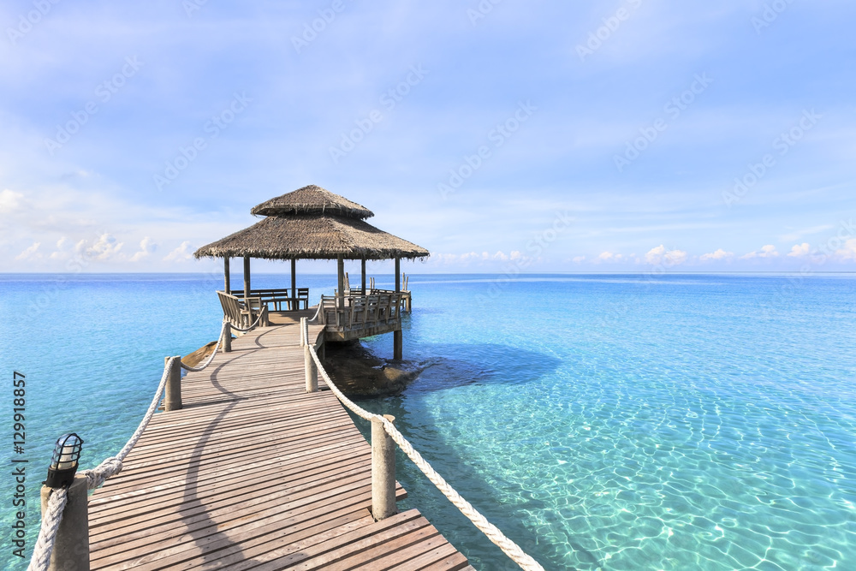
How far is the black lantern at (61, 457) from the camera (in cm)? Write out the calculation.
Edges: (73, 432), (56, 488)
Real size ≈ 32.8 cm
Apparent size = √((73 - 56)² + (488 - 432)²) = 59 px
Focal length ≈ 370 px
Depth = focal length × real size / apparent size = 370 × 32.8 / 59 = 205.7 cm
